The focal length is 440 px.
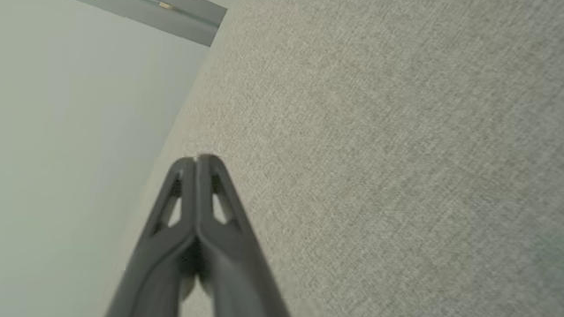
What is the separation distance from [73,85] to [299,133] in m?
0.601

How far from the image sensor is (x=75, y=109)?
734 millimetres

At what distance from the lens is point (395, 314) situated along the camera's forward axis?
0.181m

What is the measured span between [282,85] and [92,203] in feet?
2.347

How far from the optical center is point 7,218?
0.809 m

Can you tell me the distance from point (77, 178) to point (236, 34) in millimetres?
599

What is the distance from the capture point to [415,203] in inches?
7.23

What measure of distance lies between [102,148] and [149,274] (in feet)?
2.614

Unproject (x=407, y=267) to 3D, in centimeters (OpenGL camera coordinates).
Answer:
(4.6, -4.1, -18.1)

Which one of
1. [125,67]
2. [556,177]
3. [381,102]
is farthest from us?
[125,67]

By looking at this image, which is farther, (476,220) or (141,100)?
(141,100)

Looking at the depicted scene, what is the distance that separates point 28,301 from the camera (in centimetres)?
95.1

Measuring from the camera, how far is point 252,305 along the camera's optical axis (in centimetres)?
6.8

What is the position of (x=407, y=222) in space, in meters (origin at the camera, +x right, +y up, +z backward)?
(0.048, -0.024, -0.185)

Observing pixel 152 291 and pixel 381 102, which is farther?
pixel 381 102

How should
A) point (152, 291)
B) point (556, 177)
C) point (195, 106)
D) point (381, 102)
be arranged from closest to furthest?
point (152, 291) < point (556, 177) < point (381, 102) < point (195, 106)

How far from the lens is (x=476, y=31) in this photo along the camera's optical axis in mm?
178

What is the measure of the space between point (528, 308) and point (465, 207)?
1.39 inches

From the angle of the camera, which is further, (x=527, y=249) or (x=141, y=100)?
(x=141, y=100)

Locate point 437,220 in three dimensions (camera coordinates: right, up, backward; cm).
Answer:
(5.5, -2.2, -17.5)

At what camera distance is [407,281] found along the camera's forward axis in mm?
180

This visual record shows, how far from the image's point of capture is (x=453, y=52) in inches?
7.28

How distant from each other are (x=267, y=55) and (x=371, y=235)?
15.6cm
